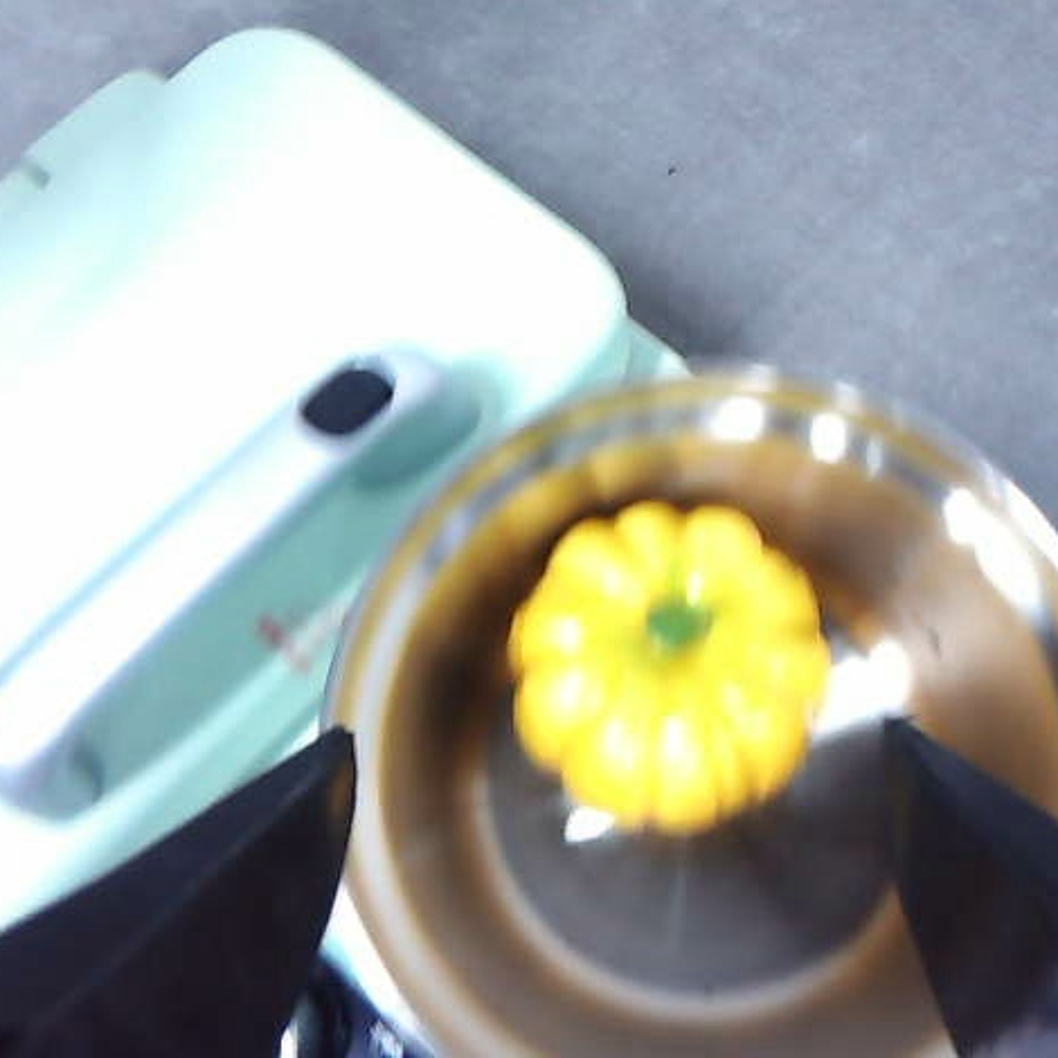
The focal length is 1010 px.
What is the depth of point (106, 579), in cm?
22.0
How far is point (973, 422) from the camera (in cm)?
36.9
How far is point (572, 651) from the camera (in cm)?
23.6
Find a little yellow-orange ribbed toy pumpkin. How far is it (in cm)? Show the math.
Position in the image: (665, 665)
Edge pixels: (508, 658), (829, 680)
Apparent size = √((829 - 508)² + (680 - 658)²) = 322 px
Actual size ≈ 7.7 cm
Distance = focal length · actual size / apparent size = 1010 · 7.7 / 322 = 24.2 cm
